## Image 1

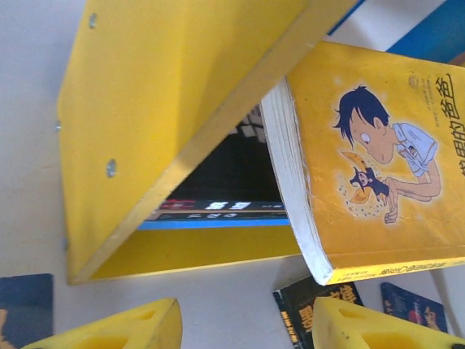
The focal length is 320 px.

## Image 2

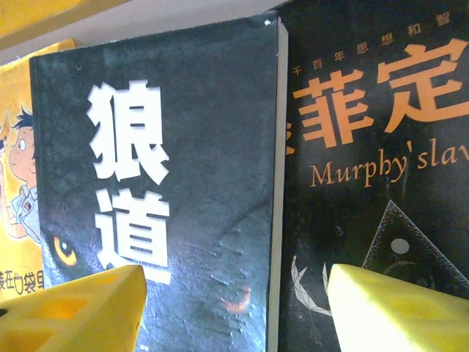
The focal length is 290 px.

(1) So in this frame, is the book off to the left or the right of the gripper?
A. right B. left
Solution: B
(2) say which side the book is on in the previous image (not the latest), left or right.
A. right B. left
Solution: A
